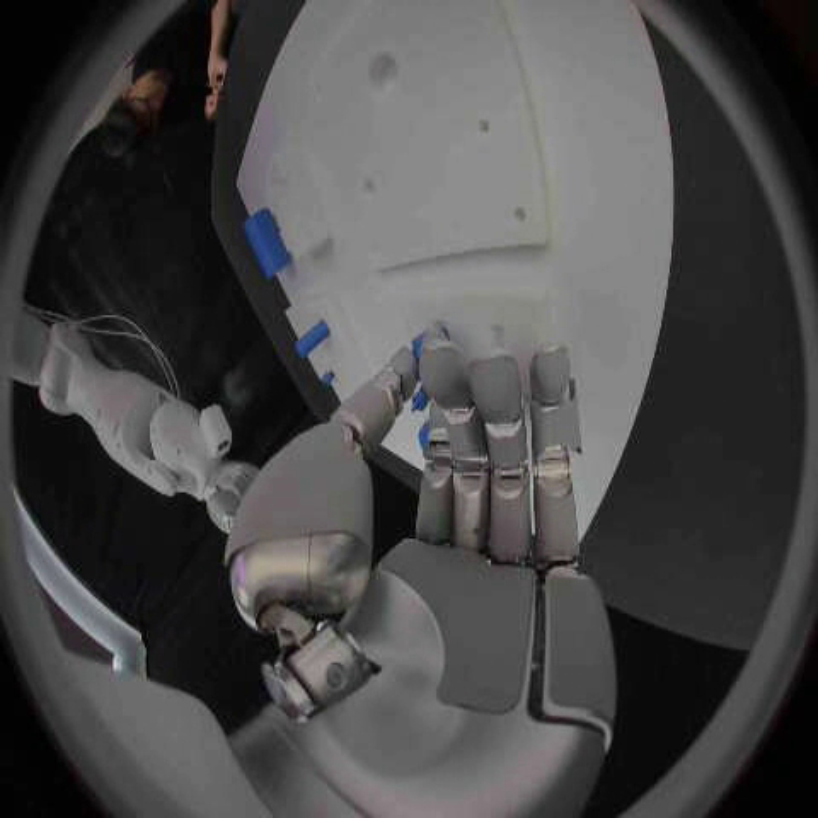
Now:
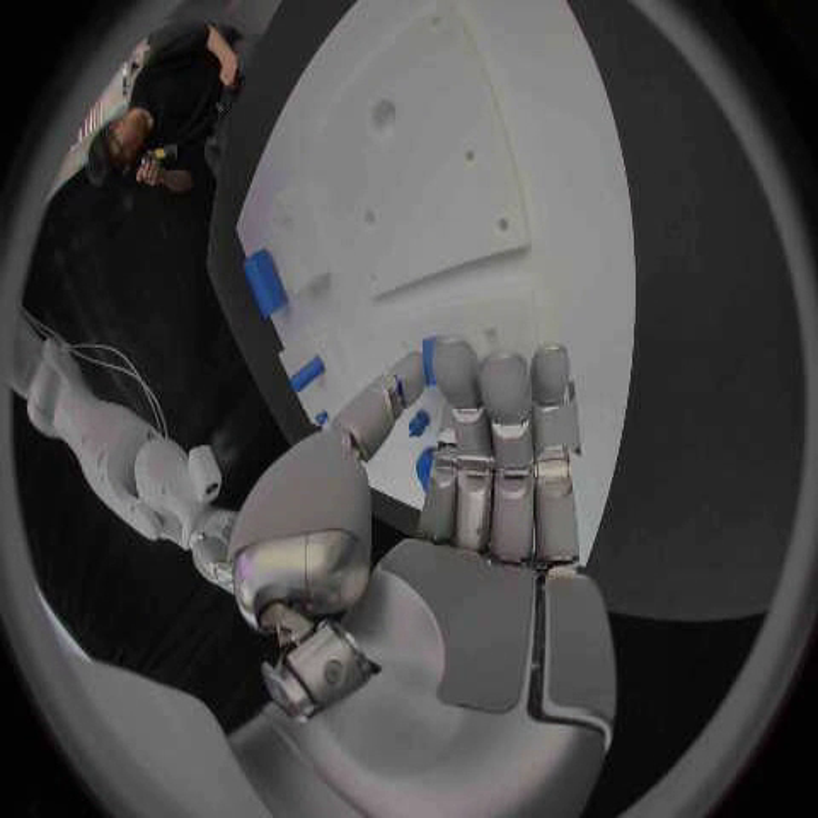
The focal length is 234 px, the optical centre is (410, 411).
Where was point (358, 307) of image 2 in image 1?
[362, 276]
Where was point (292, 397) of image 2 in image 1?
[300, 357]
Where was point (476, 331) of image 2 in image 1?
[482, 321]
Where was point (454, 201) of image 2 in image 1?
[465, 179]
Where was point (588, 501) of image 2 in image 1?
[585, 498]
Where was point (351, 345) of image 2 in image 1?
[356, 312]
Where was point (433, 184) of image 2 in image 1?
[442, 156]
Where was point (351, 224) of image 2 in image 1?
[352, 190]
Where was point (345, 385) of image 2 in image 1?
[350, 350]
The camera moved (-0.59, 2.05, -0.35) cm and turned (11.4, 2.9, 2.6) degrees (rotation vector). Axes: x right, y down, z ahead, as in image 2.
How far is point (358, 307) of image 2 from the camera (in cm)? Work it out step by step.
Match in image 1: (362, 276)
Lens distortion: too large to triangulate
Depth ≈ 17.6 cm
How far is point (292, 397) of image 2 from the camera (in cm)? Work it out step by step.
Match in image 1: (300, 357)
Lens distortion: too large to triangulate
Depth ≈ 39.0 cm
